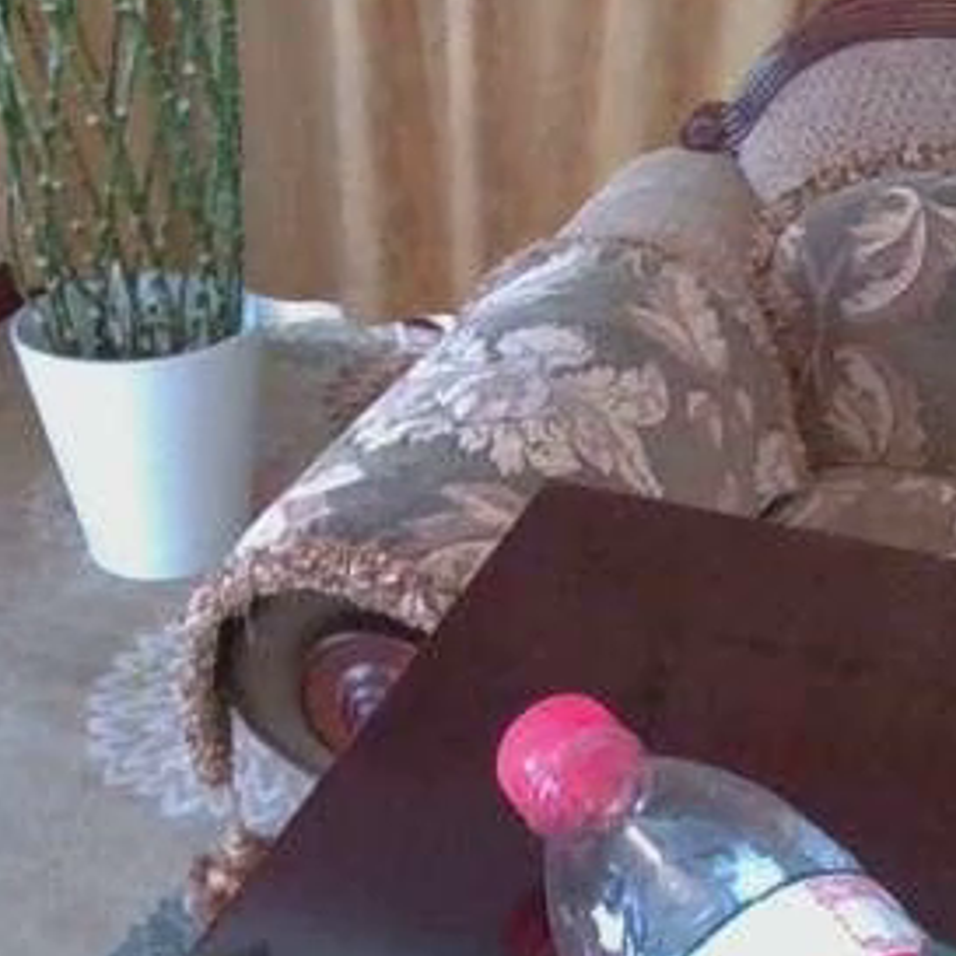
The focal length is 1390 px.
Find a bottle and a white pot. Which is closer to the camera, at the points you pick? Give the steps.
Bottle: at (730, 954), depth ≈ 25.4 cm
White pot: at (148, 435), depth ≈ 178.0 cm
Depths: 25.4 < 178.0
Answer: bottle
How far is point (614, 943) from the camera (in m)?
0.277
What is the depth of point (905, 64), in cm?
140.5
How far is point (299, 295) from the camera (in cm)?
248.4
